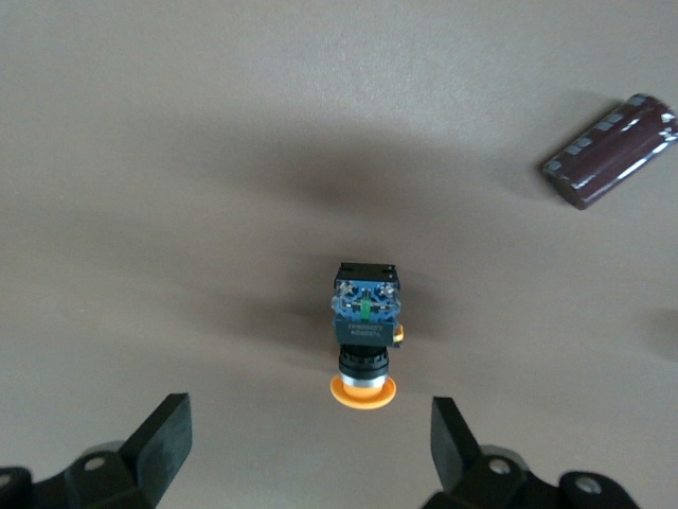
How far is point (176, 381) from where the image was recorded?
10.96 inches

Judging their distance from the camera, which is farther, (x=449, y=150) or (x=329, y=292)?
(x=329, y=292)

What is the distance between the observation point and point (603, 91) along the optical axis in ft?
0.663

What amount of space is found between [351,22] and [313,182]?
0.269ft

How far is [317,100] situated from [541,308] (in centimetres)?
17.5

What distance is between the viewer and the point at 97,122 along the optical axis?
0.743ft

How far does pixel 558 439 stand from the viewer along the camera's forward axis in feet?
0.884

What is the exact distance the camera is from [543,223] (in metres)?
0.225

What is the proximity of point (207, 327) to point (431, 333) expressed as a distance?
0.466 ft

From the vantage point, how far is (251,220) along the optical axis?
0.238 metres

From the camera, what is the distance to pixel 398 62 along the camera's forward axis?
0.674ft

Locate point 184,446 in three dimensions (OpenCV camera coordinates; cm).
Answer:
(-5.6, 6.8, 14.5)

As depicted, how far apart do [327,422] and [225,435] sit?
7.5 centimetres

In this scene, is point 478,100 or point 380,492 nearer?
point 478,100

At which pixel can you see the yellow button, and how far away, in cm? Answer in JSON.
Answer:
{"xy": [366, 330], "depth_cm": 22.2}

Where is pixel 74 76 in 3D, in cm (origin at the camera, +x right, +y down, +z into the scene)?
(-14.4, -9.7, 21.9)

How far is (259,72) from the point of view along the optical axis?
0.212 m
